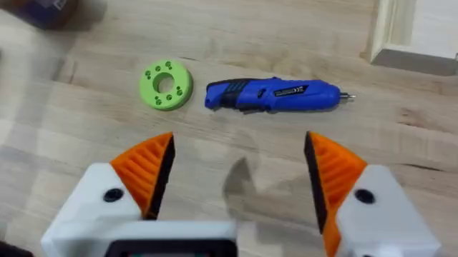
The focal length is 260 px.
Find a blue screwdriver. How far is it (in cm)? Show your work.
Position in the image: (272, 94)
Opposite edges: (204, 96), (346, 93)
Size in pixels = √((346 − 204)² + (96 − 93)²) = 142 px
Real size ≈ 22.0 cm
Distance = focal length × real size / size in pixels = 260 × 22.0 / 142 = 40.3 cm
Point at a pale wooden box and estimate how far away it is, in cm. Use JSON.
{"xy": [415, 29], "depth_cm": 37.1}
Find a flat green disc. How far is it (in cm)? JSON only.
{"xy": [165, 85], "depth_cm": 45.8}
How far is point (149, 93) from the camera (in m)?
0.44
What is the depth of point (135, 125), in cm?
45.3
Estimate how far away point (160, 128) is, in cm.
44.5
